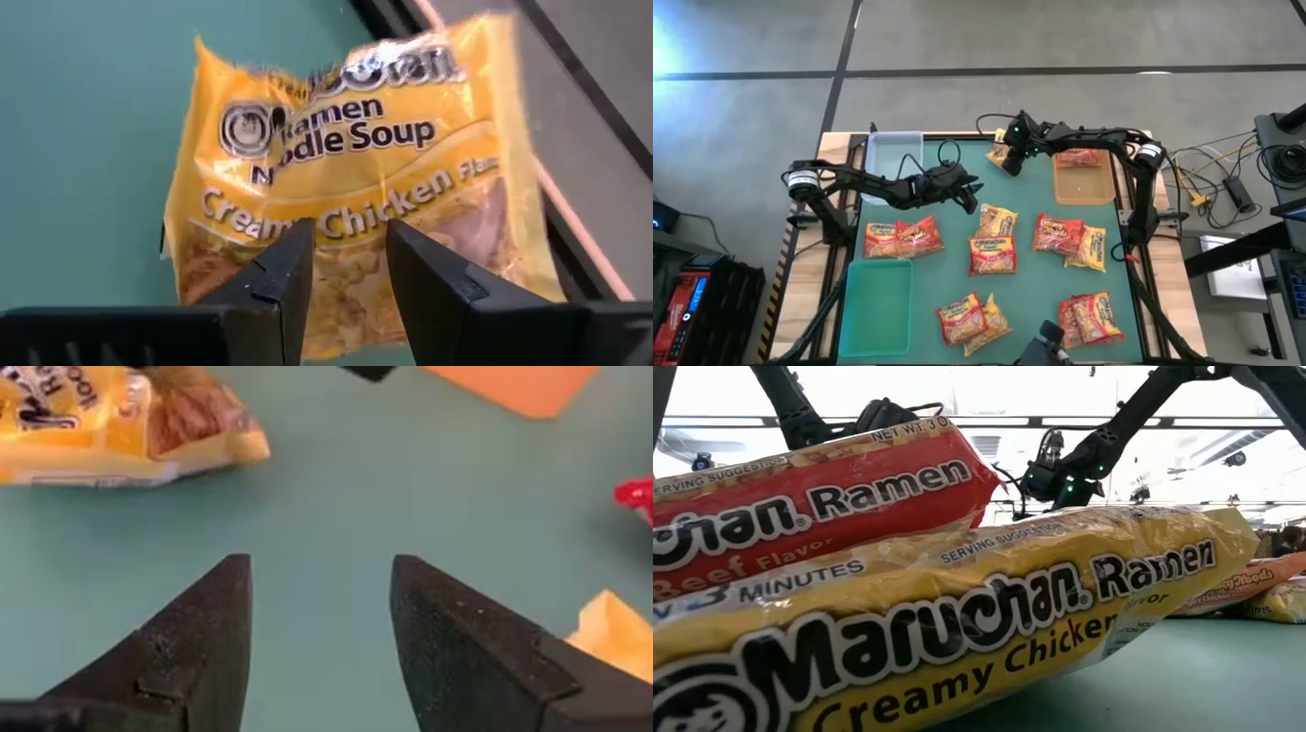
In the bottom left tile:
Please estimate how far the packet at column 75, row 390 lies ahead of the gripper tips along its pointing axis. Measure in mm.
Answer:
136
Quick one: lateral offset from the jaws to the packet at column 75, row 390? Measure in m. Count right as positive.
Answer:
-0.088
